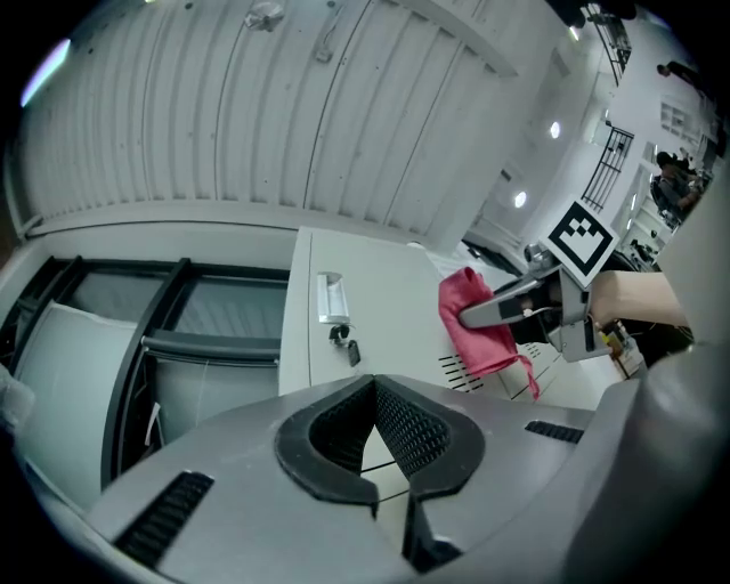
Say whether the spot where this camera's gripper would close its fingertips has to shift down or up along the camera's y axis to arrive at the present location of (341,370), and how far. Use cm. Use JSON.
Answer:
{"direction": "down", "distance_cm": 3.4}

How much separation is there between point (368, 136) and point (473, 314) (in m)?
1.419

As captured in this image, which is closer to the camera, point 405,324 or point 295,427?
point 295,427

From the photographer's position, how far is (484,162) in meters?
1.100

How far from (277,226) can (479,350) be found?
4.324 ft

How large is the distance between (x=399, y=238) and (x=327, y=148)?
933 mm

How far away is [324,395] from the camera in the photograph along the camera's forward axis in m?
0.079

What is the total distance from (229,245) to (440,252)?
184.2 centimetres

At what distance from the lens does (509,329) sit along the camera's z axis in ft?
0.589

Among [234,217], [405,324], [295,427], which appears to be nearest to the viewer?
[295,427]

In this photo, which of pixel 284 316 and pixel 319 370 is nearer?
pixel 319 370

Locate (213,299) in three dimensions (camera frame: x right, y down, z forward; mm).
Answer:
(-1160, 66, 1042)

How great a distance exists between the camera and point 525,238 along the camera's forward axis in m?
4.496

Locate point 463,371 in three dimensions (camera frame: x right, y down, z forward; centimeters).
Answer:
(14.0, 11.9, 22.3)

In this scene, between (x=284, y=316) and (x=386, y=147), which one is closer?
(x=284, y=316)

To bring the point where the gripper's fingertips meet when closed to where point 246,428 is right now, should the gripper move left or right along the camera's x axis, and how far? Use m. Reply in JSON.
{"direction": "left", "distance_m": 0.055}

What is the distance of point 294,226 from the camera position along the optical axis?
1152 millimetres

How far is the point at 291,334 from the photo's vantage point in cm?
19.0

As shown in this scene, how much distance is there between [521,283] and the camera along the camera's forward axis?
0.508 ft

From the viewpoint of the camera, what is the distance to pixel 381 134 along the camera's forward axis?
101.0 centimetres

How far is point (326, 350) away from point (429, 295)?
23.2 cm

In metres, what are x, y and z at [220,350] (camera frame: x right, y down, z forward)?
(-0.737, 0.300, 0.682)

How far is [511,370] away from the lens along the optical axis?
0.250 metres

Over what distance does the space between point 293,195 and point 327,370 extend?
4.714ft

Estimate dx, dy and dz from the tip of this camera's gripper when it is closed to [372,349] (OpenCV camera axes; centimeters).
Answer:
(-0.3, 2.1, 10.0)

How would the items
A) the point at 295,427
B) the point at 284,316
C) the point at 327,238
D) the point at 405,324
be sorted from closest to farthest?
the point at 295,427 → the point at 284,316 → the point at 405,324 → the point at 327,238

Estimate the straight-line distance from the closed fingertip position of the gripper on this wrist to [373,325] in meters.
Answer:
0.129
